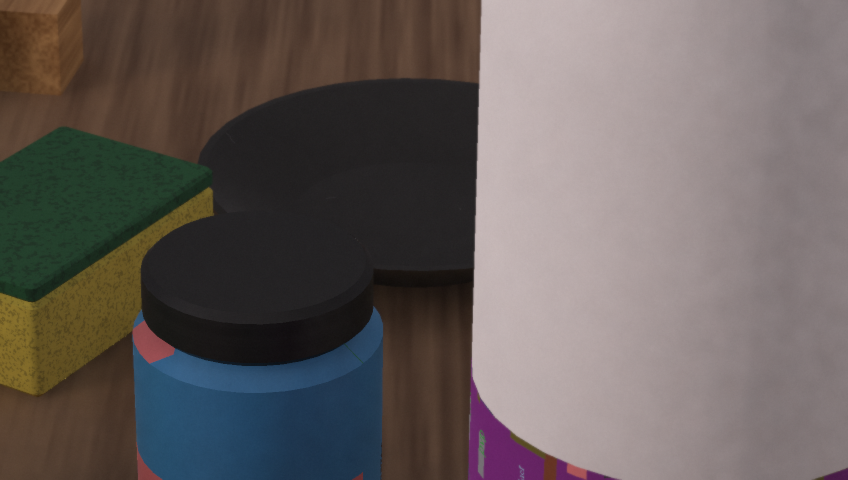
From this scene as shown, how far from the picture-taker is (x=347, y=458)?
70.2 cm

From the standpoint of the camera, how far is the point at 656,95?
1.563 ft

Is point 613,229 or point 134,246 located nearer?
point 613,229

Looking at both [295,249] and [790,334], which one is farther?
[295,249]

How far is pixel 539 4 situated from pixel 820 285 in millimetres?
71

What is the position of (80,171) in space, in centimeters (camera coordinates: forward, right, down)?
(88.3, -11.0, -2.2)

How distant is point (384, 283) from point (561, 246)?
40.1 centimetres

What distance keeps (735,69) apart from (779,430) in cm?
7.3

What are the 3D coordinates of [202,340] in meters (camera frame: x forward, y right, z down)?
(0.680, -0.055, 0.025)

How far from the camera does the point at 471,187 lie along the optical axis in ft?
3.139

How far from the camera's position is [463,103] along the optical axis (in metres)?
0.985

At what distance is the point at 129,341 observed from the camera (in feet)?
2.843

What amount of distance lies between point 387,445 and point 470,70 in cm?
27.2

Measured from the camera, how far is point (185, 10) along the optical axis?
43.38 inches

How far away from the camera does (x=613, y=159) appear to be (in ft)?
1.590

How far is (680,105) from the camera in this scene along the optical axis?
18.71 inches

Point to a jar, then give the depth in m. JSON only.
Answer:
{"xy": [258, 352], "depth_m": 0.678}

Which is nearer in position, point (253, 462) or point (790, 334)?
point (790, 334)
